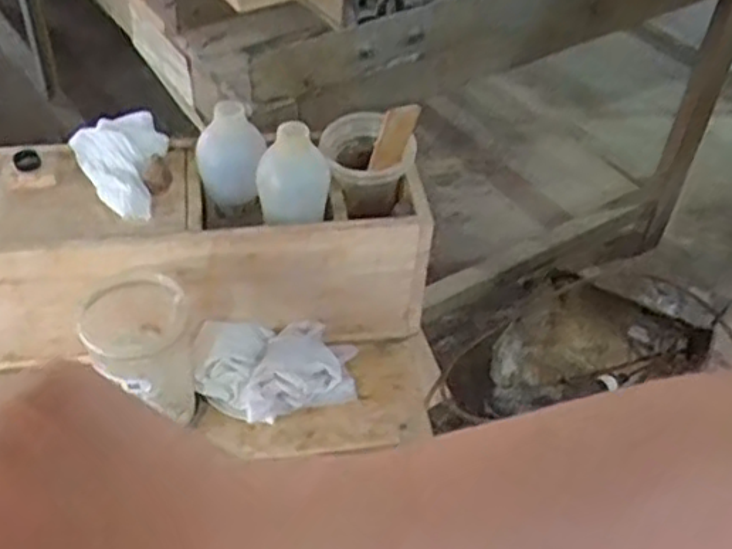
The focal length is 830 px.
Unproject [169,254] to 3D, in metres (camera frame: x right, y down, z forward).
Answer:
(-0.199, -0.020, 0.833)

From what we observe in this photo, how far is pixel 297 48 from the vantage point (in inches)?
38.64

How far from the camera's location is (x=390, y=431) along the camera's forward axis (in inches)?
36.20

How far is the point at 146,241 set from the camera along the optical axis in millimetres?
822

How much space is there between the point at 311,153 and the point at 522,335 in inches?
36.23

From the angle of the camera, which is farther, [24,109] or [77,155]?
[24,109]

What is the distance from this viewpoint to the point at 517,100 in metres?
2.033

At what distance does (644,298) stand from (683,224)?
37.5 cm

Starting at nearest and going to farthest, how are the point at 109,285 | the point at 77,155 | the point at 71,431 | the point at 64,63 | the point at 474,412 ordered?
the point at 71,431, the point at 109,285, the point at 77,155, the point at 474,412, the point at 64,63

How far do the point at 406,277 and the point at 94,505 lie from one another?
0.788 m

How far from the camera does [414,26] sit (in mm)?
1061

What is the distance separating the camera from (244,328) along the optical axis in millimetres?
945

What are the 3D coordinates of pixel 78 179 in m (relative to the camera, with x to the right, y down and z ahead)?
(-0.324, -0.107, 0.920)

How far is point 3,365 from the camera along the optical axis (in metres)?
0.931

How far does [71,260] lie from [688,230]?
66.67 inches

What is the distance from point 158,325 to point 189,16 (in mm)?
457

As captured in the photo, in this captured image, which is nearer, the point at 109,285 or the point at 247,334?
the point at 109,285

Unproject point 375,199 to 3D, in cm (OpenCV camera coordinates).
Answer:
(1.0, -8.6, 95.3)

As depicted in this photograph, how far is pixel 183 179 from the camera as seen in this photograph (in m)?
0.911

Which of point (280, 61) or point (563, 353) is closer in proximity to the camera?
point (280, 61)

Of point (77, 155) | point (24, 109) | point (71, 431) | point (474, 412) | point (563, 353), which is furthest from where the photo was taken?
point (24, 109)

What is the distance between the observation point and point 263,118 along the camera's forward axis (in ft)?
3.344

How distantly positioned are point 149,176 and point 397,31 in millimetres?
371
